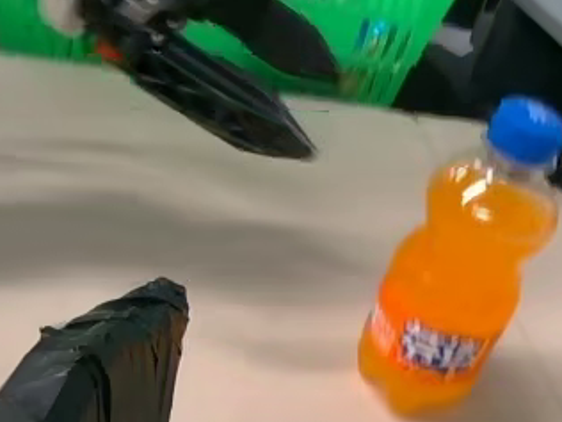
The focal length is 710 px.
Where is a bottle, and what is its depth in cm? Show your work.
Location: (441, 314)
Edges: (392, 406), (542, 105)
Size in pixels = sqrt((542 - 392)^2 + (406 - 105)^2) = 336 px
True size: about 15.4 cm
Distance from the camera = focal length * true size / size in pixels = 710 * 15.4 / 336 = 32.5 cm
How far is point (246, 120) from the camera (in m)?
0.289
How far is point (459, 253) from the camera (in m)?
0.290
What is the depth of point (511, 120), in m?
0.276
